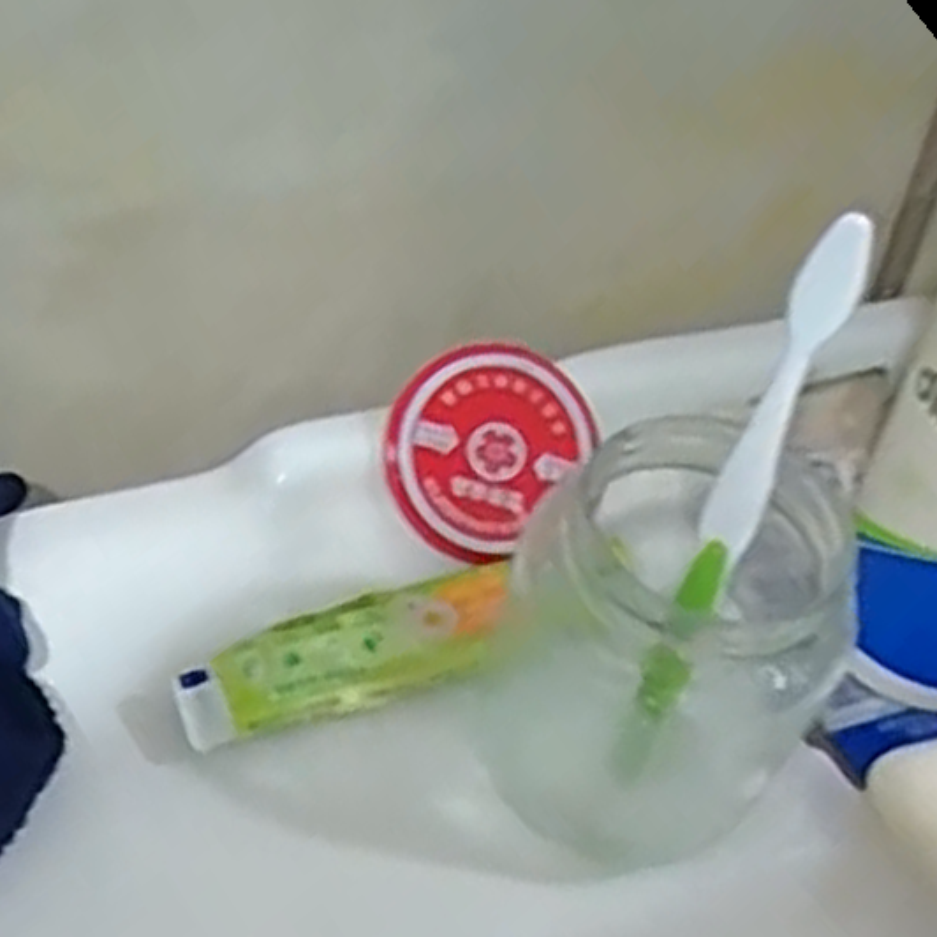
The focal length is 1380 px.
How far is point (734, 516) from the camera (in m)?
0.343
